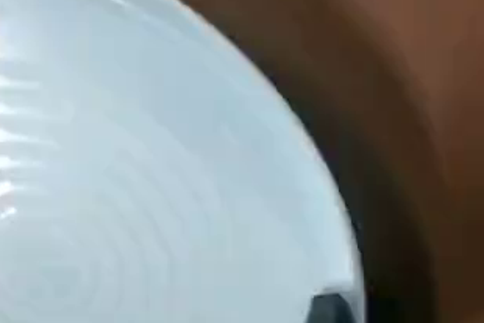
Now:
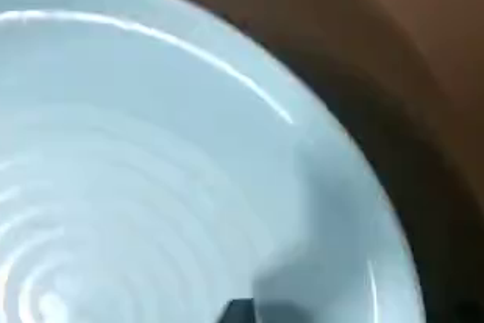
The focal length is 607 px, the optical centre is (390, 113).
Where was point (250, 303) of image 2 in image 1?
on the gripper
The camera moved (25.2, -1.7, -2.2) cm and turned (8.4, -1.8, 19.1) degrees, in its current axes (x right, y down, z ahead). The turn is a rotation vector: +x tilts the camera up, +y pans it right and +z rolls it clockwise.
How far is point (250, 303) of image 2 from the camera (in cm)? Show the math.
Same point in image 1: it moves with the camera, so can't triangulate
Estimated depth ≈ 14.3 cm
